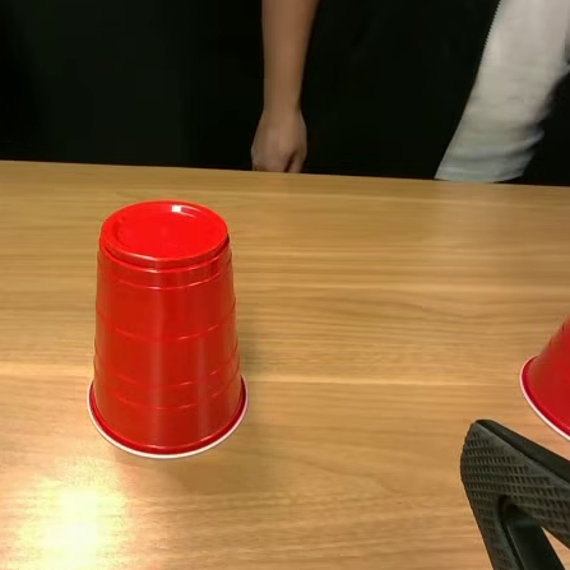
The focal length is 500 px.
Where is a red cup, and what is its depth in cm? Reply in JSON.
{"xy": [168, 390], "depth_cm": 24.8}
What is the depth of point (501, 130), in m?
0.645
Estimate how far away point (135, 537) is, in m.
0.228
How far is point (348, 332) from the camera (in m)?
0.361
